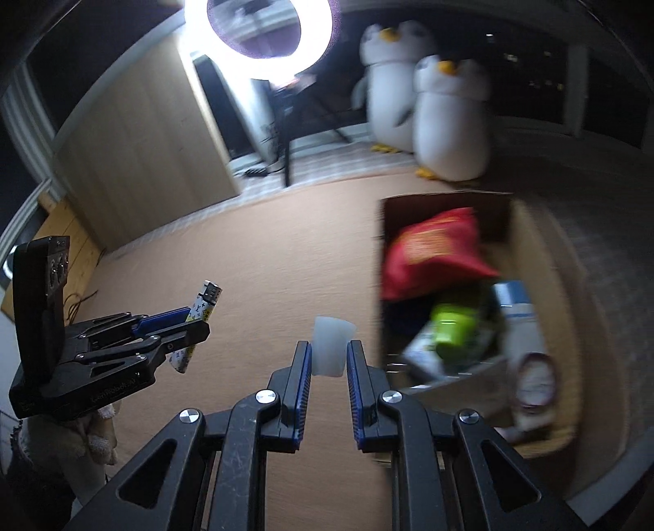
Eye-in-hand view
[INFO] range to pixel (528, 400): 13.9 centimeters.
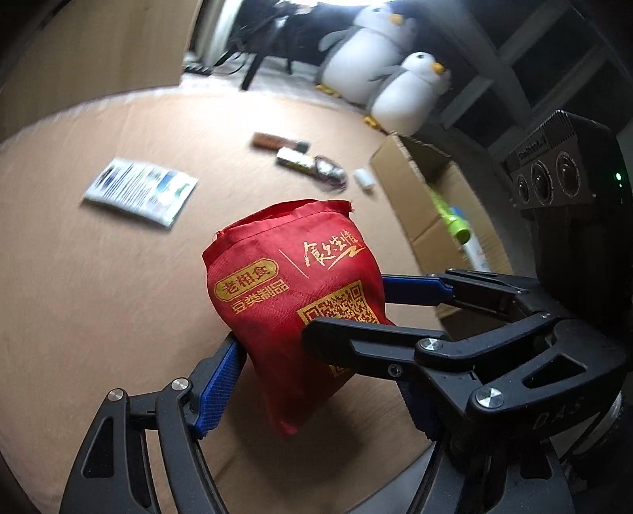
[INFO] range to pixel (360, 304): 11.2 centimeters.
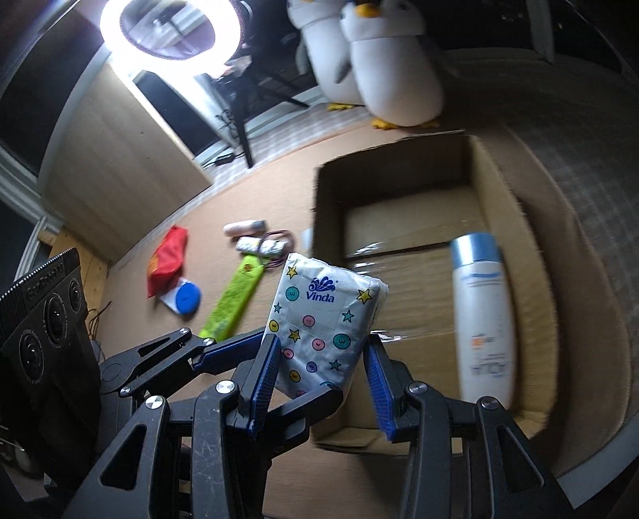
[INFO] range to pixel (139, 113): 30.8 centimeters.
